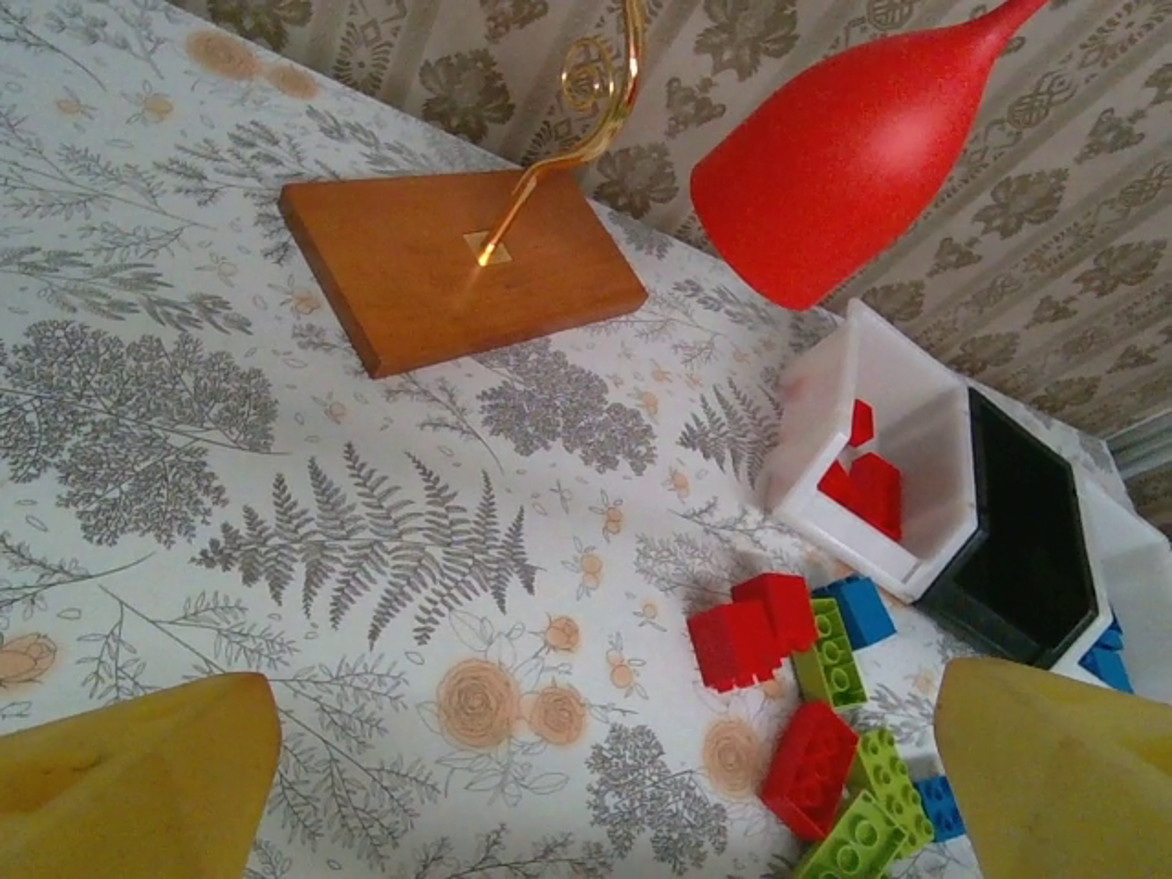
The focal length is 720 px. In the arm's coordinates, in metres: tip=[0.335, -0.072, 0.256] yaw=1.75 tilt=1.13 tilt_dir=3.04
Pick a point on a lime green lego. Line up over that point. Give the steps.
Lime green lego: pixel (828, 672)
Going straight down, the gripper lands at: (283, 849)
Error right in the image ≈ 0.279 m
Error up in the image ≈ 0.099 m
Image right, in the arm's axes = (cos(yaw), sin(yaw)) = (cos(1.75), sin(1.75)) = (-0.178, 0.984)
Image up, in the arm's axes = (-sin(yaw), cos(yaw)) = (-0.984, -0.178)
Move = error right × image right + error up × image up = 0.279 × (-0.178, 0.984) + 0.099 × (-0.984, -0.178) = (-0.147, 0.257) m
New position = tip + move = (0.335, -0.072) + (-0.147, 0.257) = (0.188, 0.185) m
Length of the move = √((-0.147)² + 0.257²) = 0.296 m
Already lined up (within 0.02 m)? 0.296 ≥ 0.02, so no
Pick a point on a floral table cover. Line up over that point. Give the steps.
Floral table cover: pixel (458, 557)
Going straight down, the gripper lands at: (283, 849)
Error right in the image ≈ 0.054 m
Error up in the image ≈ 0.129 m
Image right, in the arm's axes = (cos(yaw), sin(yaw)) = (cos(1.75), sin(1.75)) = (-0.178, 0.984)
Image up, in the arm's axes = (-sin(yaw), cos(yaw)) = (-0.984, -0.178)
Move = error right × image right + error up × image up = 0.054 × (-0.178, 0.984) + 0.129 × (-0.984, -0.178) = (-0.137, 0.030) m
New position = tip + move = (0.335, -0.072) + (-0.137, 0.030) = (0.198, -0.042) m
Length of the move = √((-0.137)² + 0.030²) = 0.140 m
Already lined up (within 0.02 m)? 0.140 ≥ 0.02, so no
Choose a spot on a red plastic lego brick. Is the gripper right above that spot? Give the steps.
Red plastic lego brick: pixel (803, 786)
Going straight down, the gripper lands at: (283, 849)
Error right in the image ≈ 0.247 m
Error up in the image ≈ 0.035 m
Image right, in the arm's axes = (cos(yaw), sin(yaw)) = (cos(1.75), sin(1.75)) = (-0.178, 0.984)
Image up, in the arm's axes = (-sin(yaw), cos(yaw)) = (-0.984, -0.178)
Move = error right × image right + error up × image up = 0.247 × (-0.178, 0.984) + 0.035 × (-0.984, -0.178) = (-0.078, 0.237) m
New position = tip + move = (0.335, -0.072) + (-0.078, 0.237) = (0.257, 0.165) m
Length of the move = √((-0.078)² + 0.237²) = 0.250 m
Lined up (within 0.02 m)? 0.250 ≥ 0.02, so no
